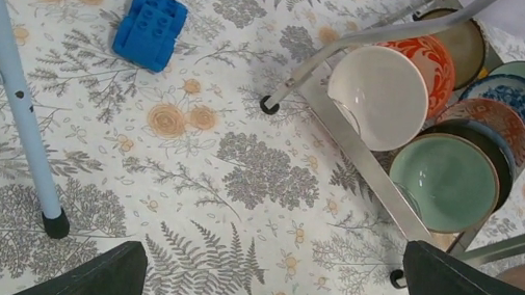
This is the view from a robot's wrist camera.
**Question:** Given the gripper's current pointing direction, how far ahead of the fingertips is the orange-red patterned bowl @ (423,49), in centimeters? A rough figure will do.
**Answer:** 35 cm

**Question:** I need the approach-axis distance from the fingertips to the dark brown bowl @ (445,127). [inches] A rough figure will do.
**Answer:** 11 in

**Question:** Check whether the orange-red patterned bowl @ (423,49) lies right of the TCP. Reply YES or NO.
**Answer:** YES

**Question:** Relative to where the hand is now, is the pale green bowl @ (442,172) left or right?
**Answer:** right

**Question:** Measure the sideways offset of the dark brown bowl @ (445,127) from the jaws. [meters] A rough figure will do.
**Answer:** right by 0.18 m

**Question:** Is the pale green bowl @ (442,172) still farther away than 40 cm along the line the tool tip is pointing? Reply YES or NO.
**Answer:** NO

